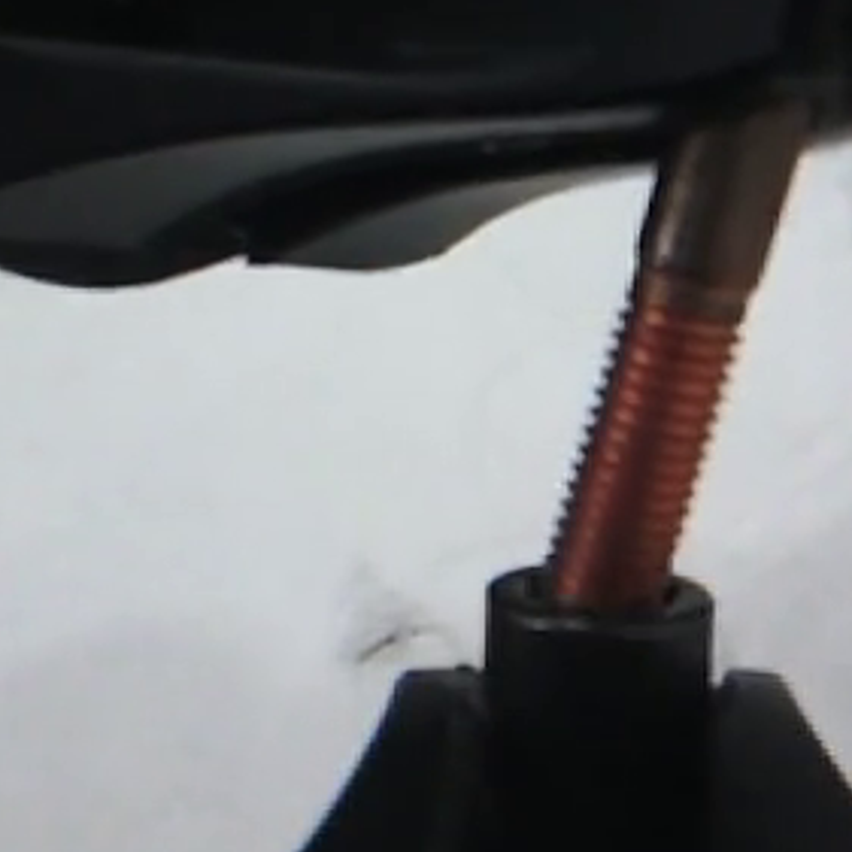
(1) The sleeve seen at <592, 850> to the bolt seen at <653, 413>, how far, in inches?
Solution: approx. 1.2 in
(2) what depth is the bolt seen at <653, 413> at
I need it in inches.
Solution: approx. 4.1 in
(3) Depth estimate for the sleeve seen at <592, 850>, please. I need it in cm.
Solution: approx. 10.4 cm
